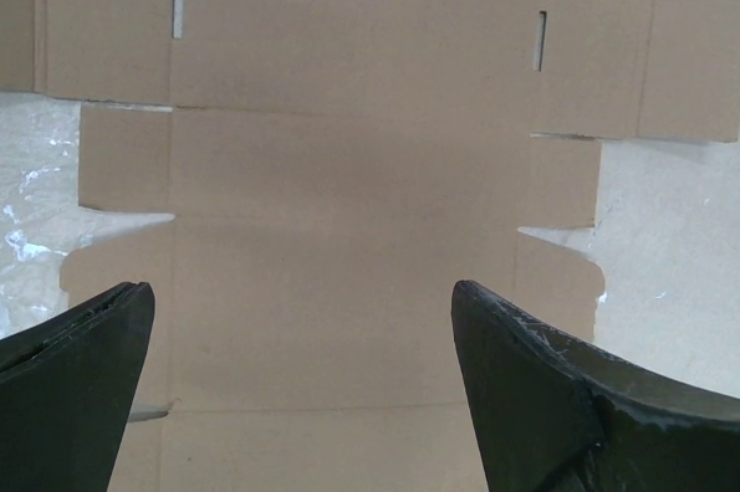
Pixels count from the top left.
Operator: Would you say the plain brown cardboard paper box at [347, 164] is left or right of the gripper? Answer in a sentence.
Robot: To grasp the plain brown cardboard paper box, the jaws have to slide right.
Operator: How far ahead along the tool axis is the plain brown cardboard paper box from the TCP? Report lengths in metres. Round it. Answer in a sentence.
Robot: The forward offset of the plain brown cardboard paper box from the gripper's fingertips along the approach axis is 0.11 meters.
